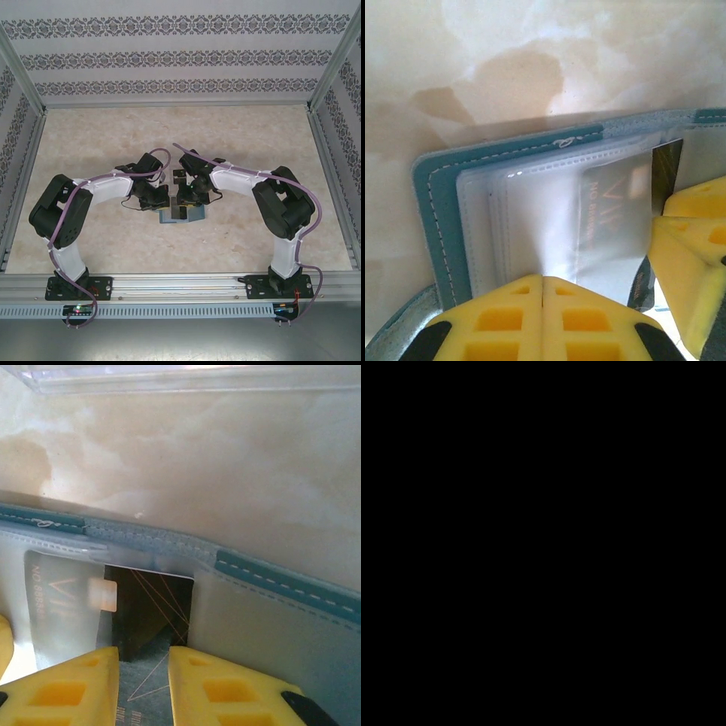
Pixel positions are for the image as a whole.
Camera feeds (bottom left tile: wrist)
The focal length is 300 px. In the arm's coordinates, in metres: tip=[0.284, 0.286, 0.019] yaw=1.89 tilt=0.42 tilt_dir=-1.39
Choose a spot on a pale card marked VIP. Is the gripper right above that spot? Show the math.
Pale card marked VIP: pixel (59, 598)
Going straight down, the gripper lands at: (145, 659)
Error right in the picture ≈ -0.029 m
Error up in the picture ≈ 0.016 m
Picture right, in the arm's axes = (cos(yaw), sin(yaw)) = (cos(1.89), sin(1.89)) = (-0.314, 0.949)
Picture up, in the arm's axes = (-sin(yaw), cos(yaw)) = (-0.949, -0.314)
Move = error right × picture right + error up × picture up = -0.029 × (-0.314, 0.949) + 0.016 × (-0.949, -0.314) = (-0.006, -0.033) m
New position = tip + move = (0.284, 0.286) + (-0.006, -0.033) = (0.278, 0.253) m
Distance to move = √((-0.006)² + (-0.033)²) = 0.034 m
Lined up (within 0.02 m)? 0.034 ≥ 0.02, so no
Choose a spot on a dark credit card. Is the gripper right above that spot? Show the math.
Dark credit card: pixel (150, 598)
Going straight down, the gripper lands at: (145, 659)
Error right in the picture ≈ 0.001 m
Error up in the picture ≈ 0.023 m
Picture right, in the arm's axes = (cos(yaw), sin(yaw)) = (cos(1.89), sin(1.89)) = (-0.314, 0.949)
Picture up, in the arm's axes = (-sin(yaw), cos(yaw)) = (-0.949, -0.314)
Move = error right × picture right + error up × picture up = 0.001 × (-0.314, 0.949) + 0.023 × (-0.949, -0.314) = (-0.022, -0.006) m
New position = tip + move = (0.284, 0.286) + (-0.022, -0.006) = (0.262, 0.280) m
Distance to move = √((-0.022)² + (-0.006)²) = 0.023 m
Lined up (within 0.02 m)? 0.023 ≥ 0.02, so no
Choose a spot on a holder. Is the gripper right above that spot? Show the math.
Holder: pixel (293, 583)
Going straight down, the gripper lands at: (145, 659)
Error right in the picture ≈ 0.036 m
Error up in the picture ≈ 0.033 m
Picture right, in the arm's axes = (cos(yaw), sin(yaw)) = (cos(1.89), sin(1.89)) = (-0.314, 0.949)
Picture up, in the arm's axes = (-sin(yaw), cos(yaw)) = (-0.949, -0.314)
Move = error right × picture right + error up × picture up = 0.036 × (-0.314, 0.949) + 0.033 × (-0.949, -0.314) = (-0.043, 0.024) m
New position = tip + move = (0.284, 0.286) + (-0.043, 0.024) = (0.241, 0.310) m
Distance to move = √((-0.043)² + 0.024²) = 0.049 m
Lined up (within 0.02 m)? 0.049 ≥ 0.02, so no
